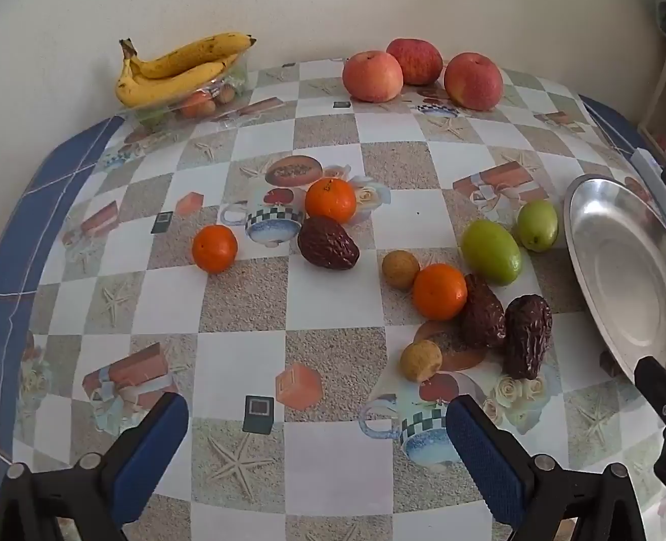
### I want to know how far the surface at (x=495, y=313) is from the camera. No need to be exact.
Roughly 7 inches.

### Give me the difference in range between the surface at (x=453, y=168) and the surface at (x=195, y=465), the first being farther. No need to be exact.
Roughly 4 inches.

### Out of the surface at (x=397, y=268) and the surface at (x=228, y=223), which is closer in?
The surface at (x=397, y=268).

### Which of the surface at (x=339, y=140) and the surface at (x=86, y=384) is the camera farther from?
The surface at (x=339, y=140).

